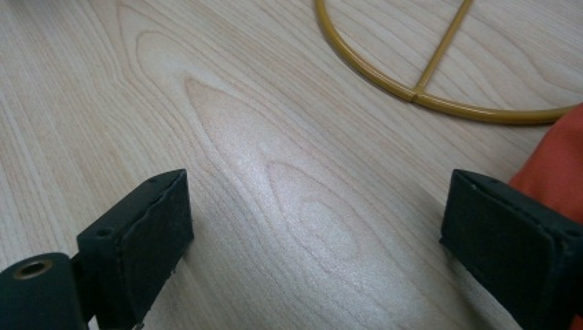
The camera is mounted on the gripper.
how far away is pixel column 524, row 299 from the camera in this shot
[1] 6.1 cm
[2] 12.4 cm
[1]
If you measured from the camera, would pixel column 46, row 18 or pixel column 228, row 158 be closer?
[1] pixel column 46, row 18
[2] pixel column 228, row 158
[2]
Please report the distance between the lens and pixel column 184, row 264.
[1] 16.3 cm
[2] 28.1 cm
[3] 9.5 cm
[3]
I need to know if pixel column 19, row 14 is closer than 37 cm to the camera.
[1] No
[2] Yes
[2]
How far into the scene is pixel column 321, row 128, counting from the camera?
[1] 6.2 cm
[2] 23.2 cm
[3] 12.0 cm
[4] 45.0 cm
[3]
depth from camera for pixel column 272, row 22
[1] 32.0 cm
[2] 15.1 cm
[2]
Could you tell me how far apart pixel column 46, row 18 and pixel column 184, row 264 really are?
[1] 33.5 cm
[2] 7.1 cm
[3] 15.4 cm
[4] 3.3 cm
[3]
